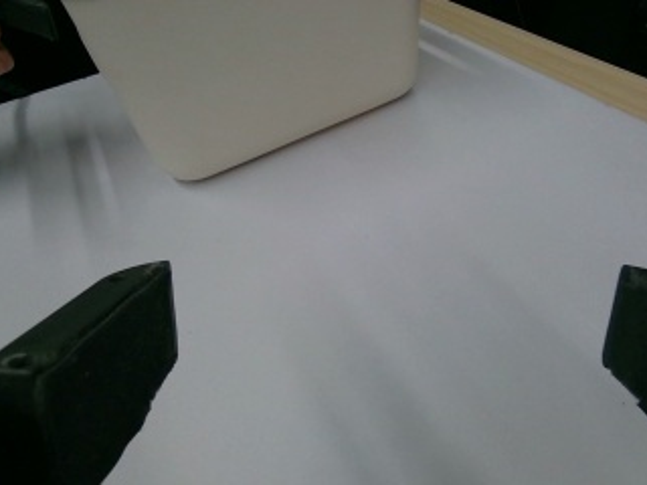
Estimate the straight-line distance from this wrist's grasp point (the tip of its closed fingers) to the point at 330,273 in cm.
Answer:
16.6

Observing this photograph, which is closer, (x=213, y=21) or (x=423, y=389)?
(x=423, y=389)

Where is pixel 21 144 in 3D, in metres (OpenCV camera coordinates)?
(-0.296, -0.096, 0.441)

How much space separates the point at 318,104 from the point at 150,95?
0.414ft

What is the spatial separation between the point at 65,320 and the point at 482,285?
0.23 metres

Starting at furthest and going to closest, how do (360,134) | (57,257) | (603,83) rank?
(603,83) > (360,134) > (57,257)

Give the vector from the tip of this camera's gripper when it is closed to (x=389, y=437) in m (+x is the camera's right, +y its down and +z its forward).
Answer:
(0.017, 0.084, 0.094)

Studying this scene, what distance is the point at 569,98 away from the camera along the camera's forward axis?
36.9 centimetres

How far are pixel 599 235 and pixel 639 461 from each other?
135 mm

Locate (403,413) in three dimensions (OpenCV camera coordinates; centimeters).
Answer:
(3.9, 8.3, 21.2)

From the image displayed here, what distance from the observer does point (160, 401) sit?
0.24 metres

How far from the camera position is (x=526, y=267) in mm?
257

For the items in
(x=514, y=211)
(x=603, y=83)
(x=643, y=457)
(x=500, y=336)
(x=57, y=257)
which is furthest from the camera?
(x=603, y=83)

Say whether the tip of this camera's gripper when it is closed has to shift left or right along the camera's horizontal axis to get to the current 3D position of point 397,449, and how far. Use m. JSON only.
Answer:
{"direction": "right", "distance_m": 0.020}

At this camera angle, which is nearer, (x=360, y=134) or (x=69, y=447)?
(x=69, y=447)

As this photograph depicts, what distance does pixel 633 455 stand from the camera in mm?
183

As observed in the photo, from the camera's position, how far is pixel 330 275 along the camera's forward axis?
27.6cm

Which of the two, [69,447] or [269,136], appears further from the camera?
[269,136]

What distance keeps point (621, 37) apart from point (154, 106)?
56.81 inches

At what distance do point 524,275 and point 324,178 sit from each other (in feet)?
0.53

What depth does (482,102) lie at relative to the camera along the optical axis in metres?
0.38

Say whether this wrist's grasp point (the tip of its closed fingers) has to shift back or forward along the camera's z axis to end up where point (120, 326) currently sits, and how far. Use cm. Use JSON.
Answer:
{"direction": "back", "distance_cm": 3.9}

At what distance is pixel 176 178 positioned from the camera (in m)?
0.35

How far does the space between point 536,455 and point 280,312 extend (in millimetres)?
151

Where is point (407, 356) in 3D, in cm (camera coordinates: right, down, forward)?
(4.5, 6.1, 23.1)

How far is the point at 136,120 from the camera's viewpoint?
1.011 feet

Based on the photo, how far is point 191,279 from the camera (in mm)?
292
